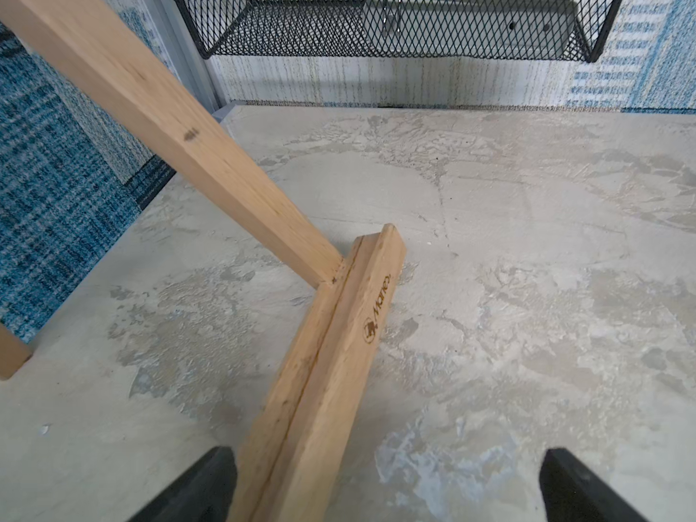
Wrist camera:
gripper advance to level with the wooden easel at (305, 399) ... 27 mm
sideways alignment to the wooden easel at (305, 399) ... left 33 mm
